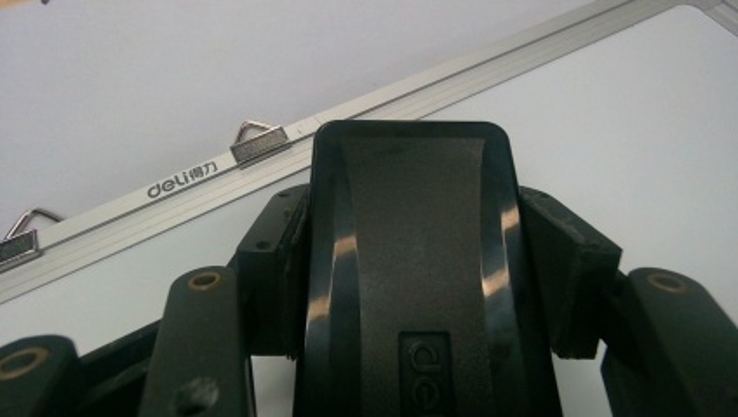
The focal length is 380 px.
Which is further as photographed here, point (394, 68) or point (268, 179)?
point (394, 68)

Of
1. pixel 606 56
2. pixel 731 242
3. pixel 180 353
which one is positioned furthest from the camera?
pixel 606 56

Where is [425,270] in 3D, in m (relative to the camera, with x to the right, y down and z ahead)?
(0.011, 0.012, 0.075)

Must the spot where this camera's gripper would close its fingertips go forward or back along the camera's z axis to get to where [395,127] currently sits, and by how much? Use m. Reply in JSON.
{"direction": "back", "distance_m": 0.020}

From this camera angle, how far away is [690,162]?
0.130 m

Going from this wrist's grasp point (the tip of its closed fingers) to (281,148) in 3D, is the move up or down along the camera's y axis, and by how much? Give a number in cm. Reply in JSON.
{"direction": "up", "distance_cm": 2.1}

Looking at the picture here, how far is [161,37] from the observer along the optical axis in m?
0.165

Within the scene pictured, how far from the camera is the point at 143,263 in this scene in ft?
0.355

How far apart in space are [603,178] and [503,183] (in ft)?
0.206

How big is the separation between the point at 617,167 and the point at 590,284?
8.1cm

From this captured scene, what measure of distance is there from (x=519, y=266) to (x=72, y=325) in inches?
4.56

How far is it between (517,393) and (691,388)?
26 mm

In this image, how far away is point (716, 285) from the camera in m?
0.111

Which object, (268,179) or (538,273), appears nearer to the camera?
(538,273)

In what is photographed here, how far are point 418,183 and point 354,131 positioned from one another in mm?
21

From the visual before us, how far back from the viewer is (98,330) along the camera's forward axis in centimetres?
10.1

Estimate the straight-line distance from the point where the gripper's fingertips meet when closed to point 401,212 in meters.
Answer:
0.031

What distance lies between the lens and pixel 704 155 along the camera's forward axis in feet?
0.432

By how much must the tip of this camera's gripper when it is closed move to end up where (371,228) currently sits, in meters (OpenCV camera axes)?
(-0.009, 0.002, -0.032)

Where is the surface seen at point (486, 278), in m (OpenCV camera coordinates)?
(0.023, 0.014, 0.075)

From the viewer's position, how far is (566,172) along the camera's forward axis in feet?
0.414

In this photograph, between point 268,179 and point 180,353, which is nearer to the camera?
point 180,353

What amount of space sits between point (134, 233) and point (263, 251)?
6.7 cm

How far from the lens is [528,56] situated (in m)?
0.142

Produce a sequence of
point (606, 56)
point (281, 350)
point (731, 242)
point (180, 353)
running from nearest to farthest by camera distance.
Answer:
point (180, 353) < point (281, 350) < point (731, 242) < point (606, 56)

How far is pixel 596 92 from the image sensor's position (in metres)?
0.141

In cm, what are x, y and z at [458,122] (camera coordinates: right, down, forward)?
(2.2, -2.1, 9.3)
